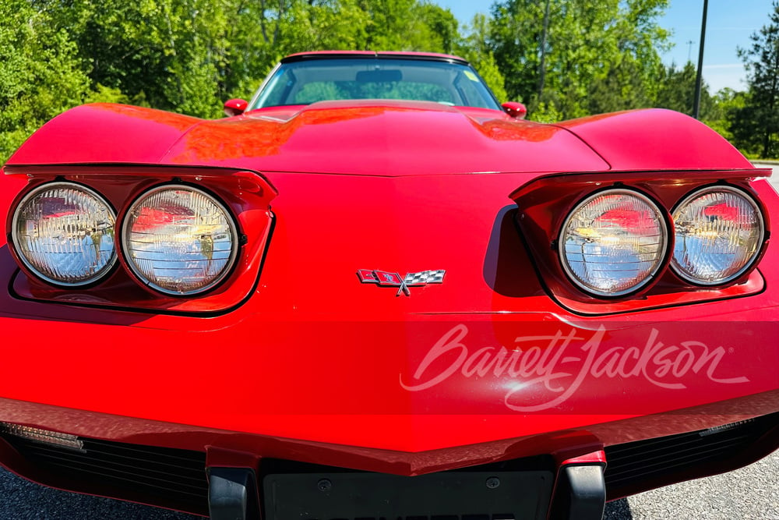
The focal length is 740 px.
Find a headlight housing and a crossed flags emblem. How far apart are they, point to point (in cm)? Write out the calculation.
Headlight housing: at (179, 239), depth ≈ 94.2 cm
Crossed flags emblem: at (400, 280), depth ≈ 92.7 cm
Difference across the image ≈ 28.6 cm
Depth difference = 94.2 - 92.7 = 1.5 cm
Straight-line distance = √(difference across the image² + depth difference²) = √(28.6² + 1.5²) = 28.6 cm
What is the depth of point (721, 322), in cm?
94.9
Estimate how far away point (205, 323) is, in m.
0.91
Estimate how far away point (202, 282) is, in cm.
95.7
